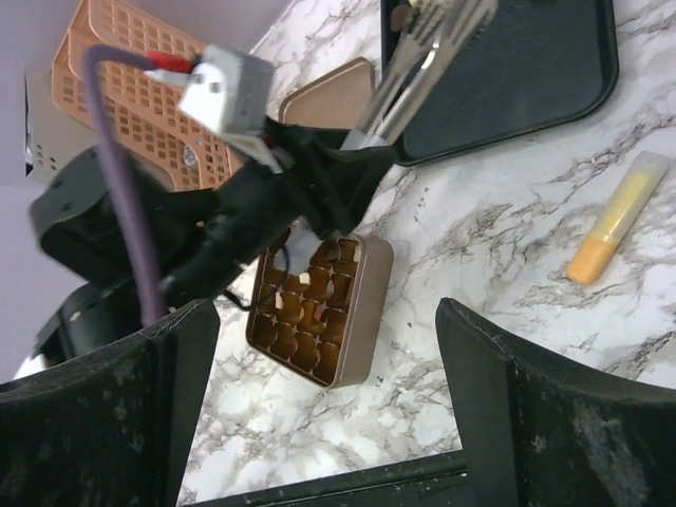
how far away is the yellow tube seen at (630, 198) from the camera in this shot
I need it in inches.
13.2 inches
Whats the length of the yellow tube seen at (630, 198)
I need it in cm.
11.7 centimetres
